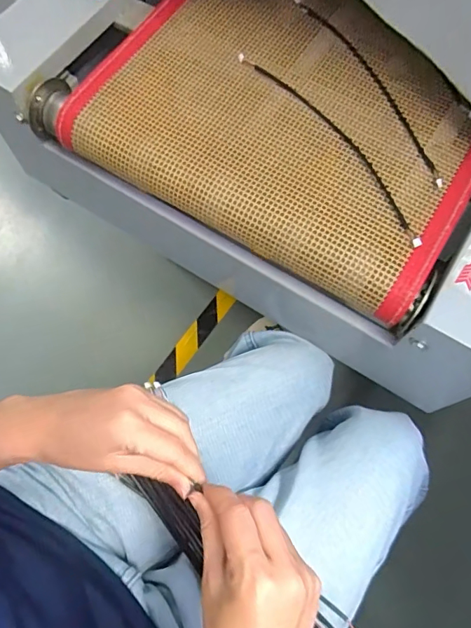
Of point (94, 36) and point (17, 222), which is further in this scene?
point (17, 222)

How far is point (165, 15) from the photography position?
51.7 centimetres

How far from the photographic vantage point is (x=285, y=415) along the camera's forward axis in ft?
1.64

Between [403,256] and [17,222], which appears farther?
[17,222]

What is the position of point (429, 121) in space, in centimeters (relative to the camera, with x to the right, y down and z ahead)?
(19.9, -19.8, 47.7)

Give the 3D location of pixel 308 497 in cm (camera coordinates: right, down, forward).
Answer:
(6.9, 17.3, 43.8)

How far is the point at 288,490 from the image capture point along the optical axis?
1.455 ft

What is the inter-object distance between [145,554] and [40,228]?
38.54 inches

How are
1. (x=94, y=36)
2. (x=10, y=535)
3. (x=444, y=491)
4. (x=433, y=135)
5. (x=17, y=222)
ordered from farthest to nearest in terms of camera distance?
(x=17, y=222), (x=444, y=491), (x=94, y=36), (x=433, y=135), (x=10, y=535)

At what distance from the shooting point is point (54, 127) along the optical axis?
1.565 ft

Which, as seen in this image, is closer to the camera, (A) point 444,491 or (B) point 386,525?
(B) point 386,525

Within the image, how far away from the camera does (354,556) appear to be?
1.374ft

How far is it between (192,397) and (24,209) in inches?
36.26

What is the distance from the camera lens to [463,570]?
85.7 cm

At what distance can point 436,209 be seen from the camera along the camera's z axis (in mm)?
431

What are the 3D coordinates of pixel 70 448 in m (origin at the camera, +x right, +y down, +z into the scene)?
(-0.103, 0.084, 0.289)

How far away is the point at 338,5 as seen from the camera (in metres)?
0.50

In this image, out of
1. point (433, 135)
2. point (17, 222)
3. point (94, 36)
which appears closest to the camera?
point (433, 135)

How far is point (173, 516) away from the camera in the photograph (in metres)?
0.41

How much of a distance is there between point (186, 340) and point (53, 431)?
27.76 inches

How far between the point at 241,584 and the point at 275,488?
23.1 cm

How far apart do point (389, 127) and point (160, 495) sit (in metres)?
0.42

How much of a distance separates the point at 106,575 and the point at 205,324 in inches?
26.53
